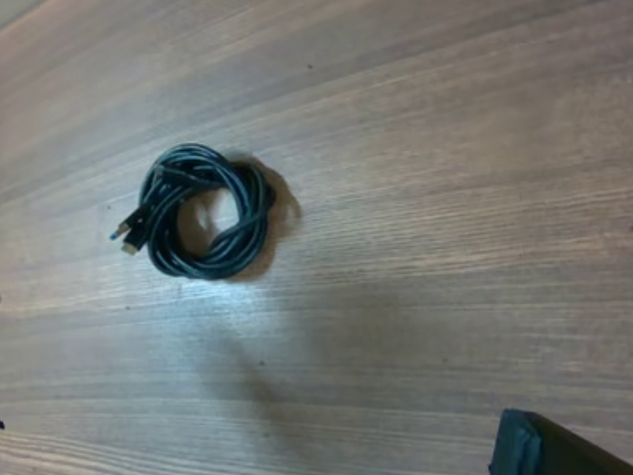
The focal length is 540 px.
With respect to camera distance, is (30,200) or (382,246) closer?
(382,246)

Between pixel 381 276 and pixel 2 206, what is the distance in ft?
1.54

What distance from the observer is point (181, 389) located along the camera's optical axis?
0.42 metres

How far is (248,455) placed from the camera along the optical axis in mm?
386

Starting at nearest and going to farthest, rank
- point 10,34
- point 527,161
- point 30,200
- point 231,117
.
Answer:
point 527,161 → point 231,117 → point 30,200 → point 10,34

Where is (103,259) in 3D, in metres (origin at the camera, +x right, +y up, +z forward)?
(-0.202, -0.021, 0.491)

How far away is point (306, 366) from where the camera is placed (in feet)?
1.24

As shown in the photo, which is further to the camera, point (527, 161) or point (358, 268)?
point (358, 268)

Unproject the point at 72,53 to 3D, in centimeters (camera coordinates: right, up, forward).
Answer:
(-27.3, 20.6, 57.1)

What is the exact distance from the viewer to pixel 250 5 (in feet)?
1.51

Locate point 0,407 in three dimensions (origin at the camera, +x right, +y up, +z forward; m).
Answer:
(-0.331, -0.180, 0.526)

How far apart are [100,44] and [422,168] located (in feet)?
1.27

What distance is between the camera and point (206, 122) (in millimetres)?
460

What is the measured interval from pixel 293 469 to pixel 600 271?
0.743 feet

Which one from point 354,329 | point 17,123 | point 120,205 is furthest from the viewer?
point 17,123

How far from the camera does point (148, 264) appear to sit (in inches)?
18.20

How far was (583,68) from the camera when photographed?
332mm

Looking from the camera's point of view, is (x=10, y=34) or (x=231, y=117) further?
(x=10, y=34)

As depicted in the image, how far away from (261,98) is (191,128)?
7.4 cm

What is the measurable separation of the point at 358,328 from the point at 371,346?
0.01 metres

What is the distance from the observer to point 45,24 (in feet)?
1.99

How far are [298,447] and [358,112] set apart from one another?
240 millimetres

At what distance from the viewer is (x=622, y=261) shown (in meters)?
0.31
